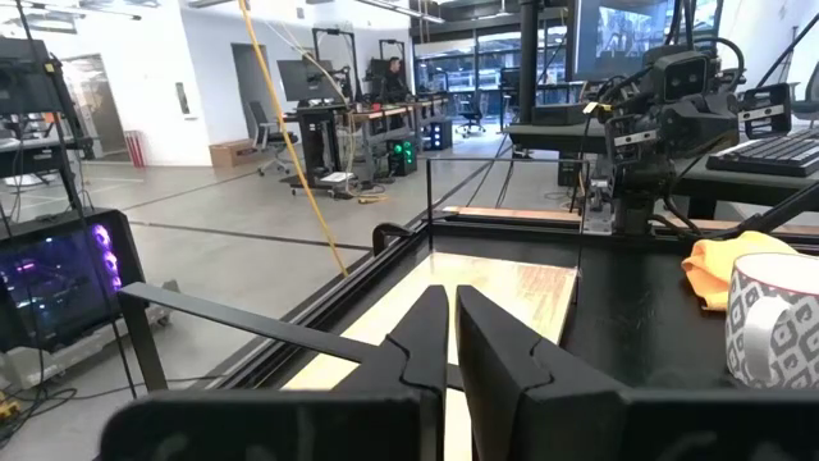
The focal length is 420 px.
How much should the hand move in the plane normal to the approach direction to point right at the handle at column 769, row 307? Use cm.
Go 26.5cm right and 10.6cm down.
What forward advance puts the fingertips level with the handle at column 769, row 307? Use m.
Approximately 0.183m.
